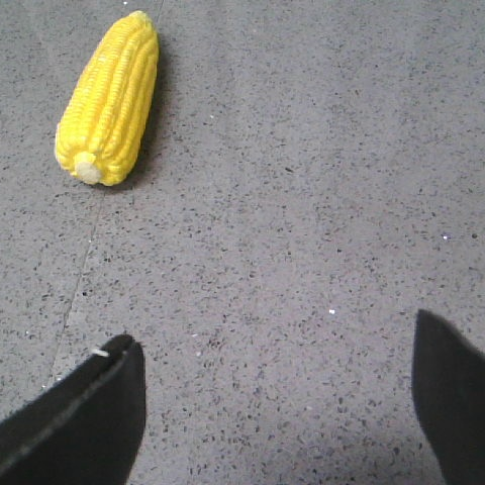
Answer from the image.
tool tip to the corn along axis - 20.8 cm
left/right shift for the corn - 10.9 cm to the left
